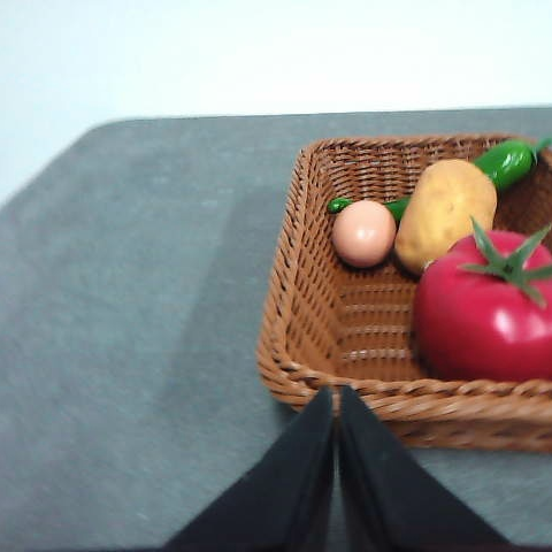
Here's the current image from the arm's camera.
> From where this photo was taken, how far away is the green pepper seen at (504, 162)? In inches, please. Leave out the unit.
15.2
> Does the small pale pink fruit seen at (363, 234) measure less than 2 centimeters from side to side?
no
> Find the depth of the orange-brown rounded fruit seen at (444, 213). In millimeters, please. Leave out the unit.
314
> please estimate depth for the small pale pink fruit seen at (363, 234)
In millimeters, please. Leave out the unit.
338
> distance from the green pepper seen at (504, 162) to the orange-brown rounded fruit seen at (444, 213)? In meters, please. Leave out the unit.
0.105
